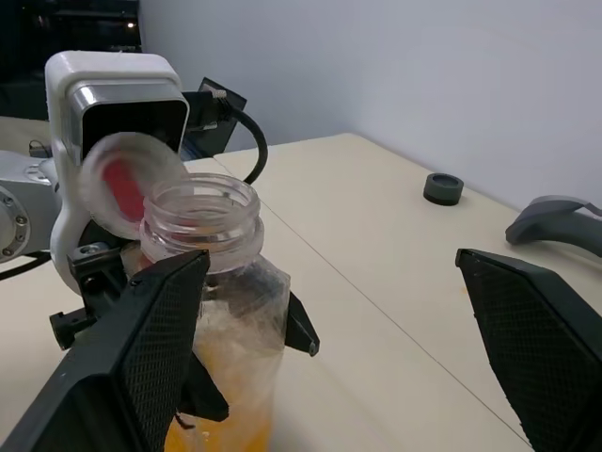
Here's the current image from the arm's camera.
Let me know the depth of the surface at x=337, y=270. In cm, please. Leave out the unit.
47.8
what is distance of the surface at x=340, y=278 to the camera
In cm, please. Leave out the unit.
46.4
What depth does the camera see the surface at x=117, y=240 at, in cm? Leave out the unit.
16.3
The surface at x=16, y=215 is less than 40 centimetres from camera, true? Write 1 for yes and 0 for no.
1
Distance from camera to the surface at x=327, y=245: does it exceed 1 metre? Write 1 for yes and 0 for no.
0
